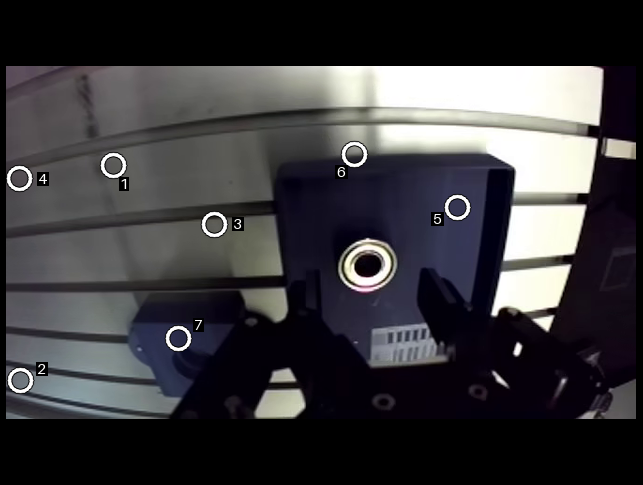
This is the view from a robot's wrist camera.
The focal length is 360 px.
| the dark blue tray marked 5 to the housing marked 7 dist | 19.2 centimetres |
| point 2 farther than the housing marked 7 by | 7.2 centimetres |
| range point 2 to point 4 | 25.5 centimetres |
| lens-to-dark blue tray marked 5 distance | 19.8 centimetres |
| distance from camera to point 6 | 19.1 centimetres |
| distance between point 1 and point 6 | 14.2 centimetres |
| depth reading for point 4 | 19.0 centimetres |
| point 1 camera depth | 19.0 centimetres |
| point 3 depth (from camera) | 21.0 centimetres |
